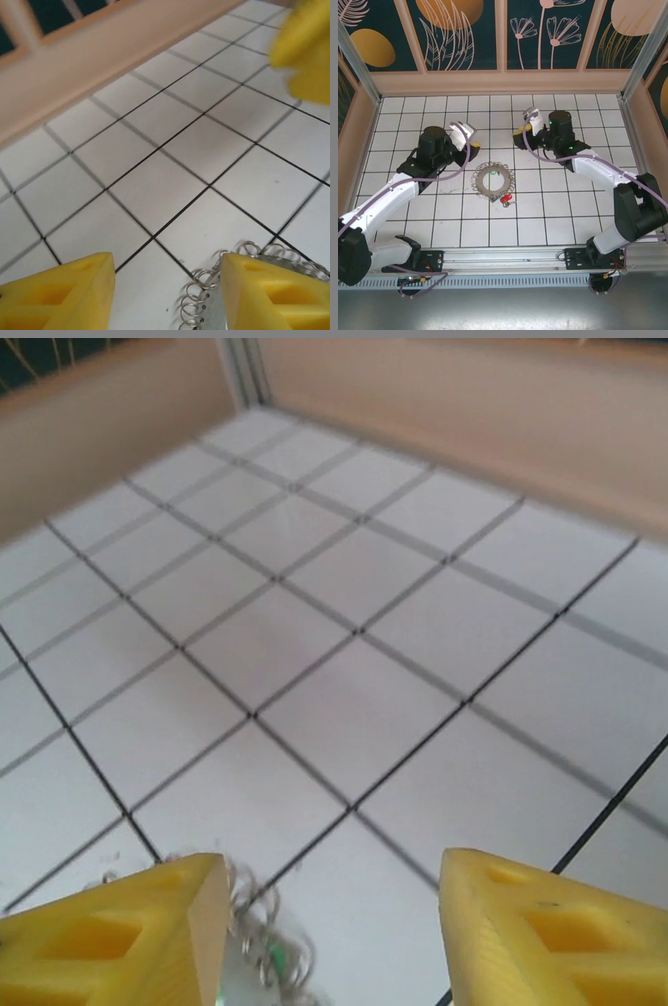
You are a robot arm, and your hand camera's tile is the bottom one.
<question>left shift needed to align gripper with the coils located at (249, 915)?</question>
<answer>Yep.</answer>
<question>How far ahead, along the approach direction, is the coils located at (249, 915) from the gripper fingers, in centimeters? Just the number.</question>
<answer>13</answer>
